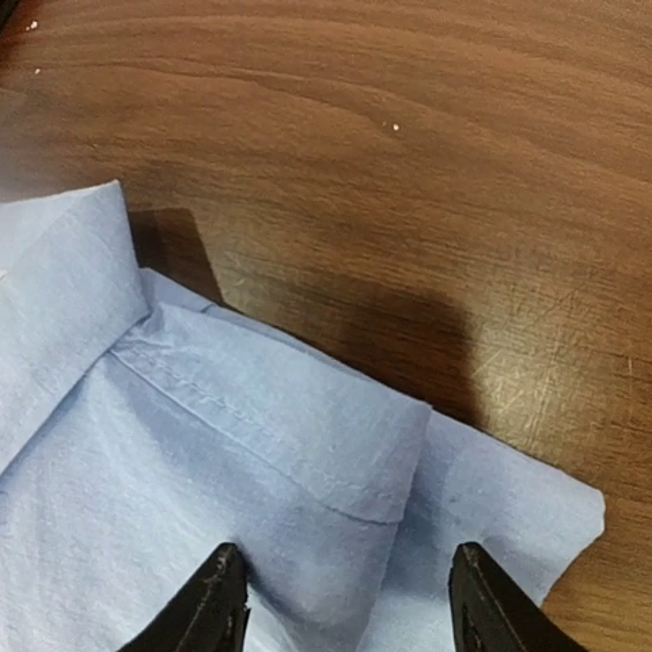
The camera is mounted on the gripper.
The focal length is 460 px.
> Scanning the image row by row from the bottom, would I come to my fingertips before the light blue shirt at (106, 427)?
Yes
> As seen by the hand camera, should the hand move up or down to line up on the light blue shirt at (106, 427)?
Up
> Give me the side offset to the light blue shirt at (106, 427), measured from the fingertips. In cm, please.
6.3 cm left
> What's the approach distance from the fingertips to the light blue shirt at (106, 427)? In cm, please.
2.5 cm
